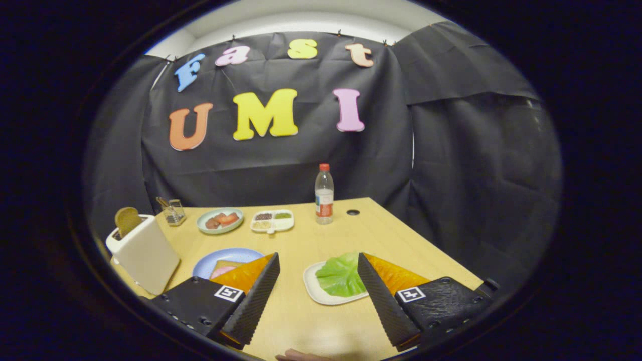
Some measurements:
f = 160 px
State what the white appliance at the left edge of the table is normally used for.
Toasting bread.
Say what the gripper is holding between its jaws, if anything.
The gripper's jaws are open and it isn't holding anything.
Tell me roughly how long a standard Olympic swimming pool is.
A standard Olympic swimming pool is 50 meters long.
Determine whether the divided white dish at [272, 220] is positioned at a distance of less than 100 centimeters from the camera. (yes/no)
yes
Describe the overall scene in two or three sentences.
A light wooden table is set with several dishes of food, a toaster and a clear bottle with a red cap. Black curtains hang behind it, decorated with colorful letters spelling "Fast UMI". Two black and orange gripper jaws reach in from the bottom of the view.
